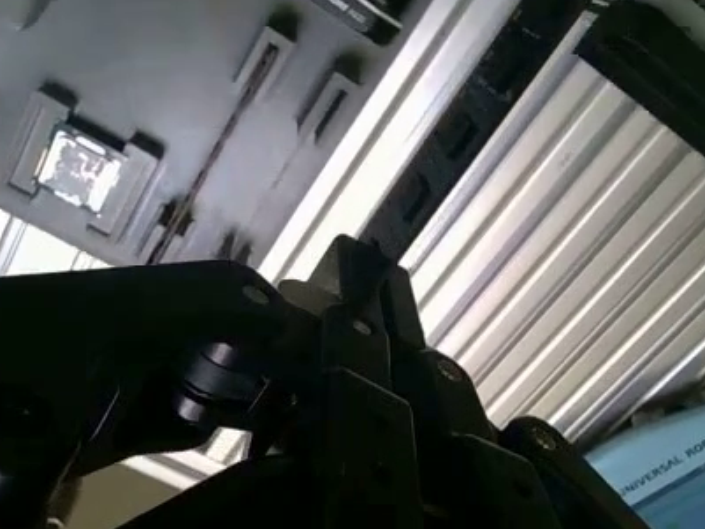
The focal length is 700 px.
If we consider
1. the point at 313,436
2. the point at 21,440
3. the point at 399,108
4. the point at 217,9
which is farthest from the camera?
the point at 399,108

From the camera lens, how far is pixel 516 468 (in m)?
0.093

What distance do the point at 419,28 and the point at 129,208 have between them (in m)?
0.168

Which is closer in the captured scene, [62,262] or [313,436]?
[313,436]

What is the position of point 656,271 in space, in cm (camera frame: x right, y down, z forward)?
(17.3, 0.4, 39.8)

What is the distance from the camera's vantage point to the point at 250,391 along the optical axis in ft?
0.350

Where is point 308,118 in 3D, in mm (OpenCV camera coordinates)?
(-20, -67, 326)

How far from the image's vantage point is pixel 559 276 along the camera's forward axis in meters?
0.400

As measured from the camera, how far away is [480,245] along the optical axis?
15.25 inches

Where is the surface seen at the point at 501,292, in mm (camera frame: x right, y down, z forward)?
(86, 17, 401)

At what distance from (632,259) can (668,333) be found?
2.37 inches

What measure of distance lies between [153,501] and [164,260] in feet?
0.637

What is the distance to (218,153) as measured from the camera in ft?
1.150

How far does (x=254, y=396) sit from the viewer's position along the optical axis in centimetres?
10.7

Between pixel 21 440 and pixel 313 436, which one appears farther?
pixel 313 436

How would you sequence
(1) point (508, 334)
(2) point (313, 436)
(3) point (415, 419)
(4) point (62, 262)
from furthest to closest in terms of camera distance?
(1) point (508, 334) > (4) point (62, 262) > (3) point (415, 419) > (2) point (313, 436)

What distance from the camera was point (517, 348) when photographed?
1.371 feet

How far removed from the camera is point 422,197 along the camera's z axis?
0.490ft

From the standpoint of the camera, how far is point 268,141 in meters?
0.349

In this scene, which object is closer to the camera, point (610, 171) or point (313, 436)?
point (313, 436)

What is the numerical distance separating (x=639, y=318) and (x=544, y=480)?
33.6 centimetres

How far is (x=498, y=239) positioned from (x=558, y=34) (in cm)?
25.8

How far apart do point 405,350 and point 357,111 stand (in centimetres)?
24.0
